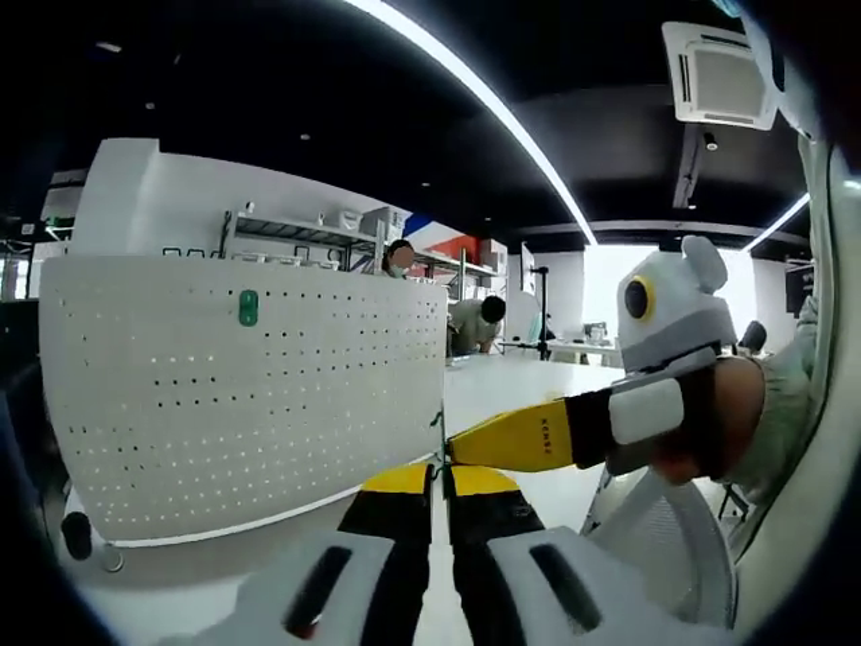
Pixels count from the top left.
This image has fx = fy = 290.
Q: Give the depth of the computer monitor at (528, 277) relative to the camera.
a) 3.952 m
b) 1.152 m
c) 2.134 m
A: c) 2.134 m
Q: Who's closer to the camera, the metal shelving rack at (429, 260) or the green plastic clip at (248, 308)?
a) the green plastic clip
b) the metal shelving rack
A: a) the green plastic clip
